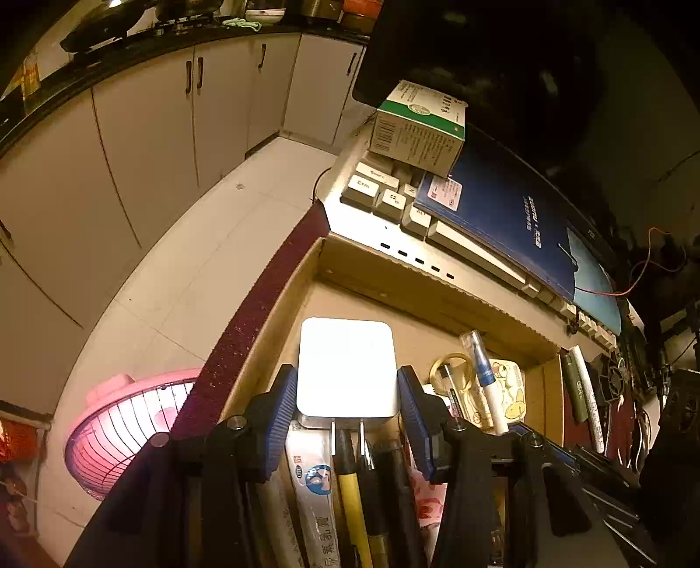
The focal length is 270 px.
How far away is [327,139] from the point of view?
1.388 metres

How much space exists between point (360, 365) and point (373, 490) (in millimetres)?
63

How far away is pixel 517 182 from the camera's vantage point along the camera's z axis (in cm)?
23.4

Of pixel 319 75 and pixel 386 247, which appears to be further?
pixel 319 75

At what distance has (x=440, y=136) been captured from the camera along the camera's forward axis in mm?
165

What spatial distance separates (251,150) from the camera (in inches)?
49.20

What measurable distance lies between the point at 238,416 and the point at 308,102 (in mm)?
1620

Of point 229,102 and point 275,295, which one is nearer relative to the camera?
point 275,295

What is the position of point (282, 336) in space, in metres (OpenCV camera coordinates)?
(-0.033, 0.019, 0.136)

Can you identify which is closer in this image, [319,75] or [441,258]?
[441,258]

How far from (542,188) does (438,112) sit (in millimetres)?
175

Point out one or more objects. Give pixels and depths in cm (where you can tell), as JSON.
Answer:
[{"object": "pink fan", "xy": [123, 419]}, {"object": "white plug charger", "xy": [346, 366], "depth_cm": 11.6}]

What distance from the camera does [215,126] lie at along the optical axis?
2.759 ft

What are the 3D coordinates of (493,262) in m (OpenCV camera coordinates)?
(0.124, -0.032, 0.200)

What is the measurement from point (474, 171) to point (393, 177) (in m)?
0.090

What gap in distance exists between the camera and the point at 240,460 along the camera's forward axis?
0.064 meters

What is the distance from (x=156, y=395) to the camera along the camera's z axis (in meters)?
0.215

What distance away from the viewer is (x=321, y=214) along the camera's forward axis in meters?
0.196
